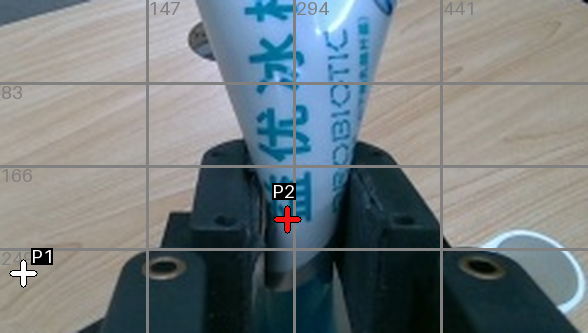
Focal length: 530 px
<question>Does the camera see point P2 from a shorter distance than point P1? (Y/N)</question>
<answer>Y</answer>
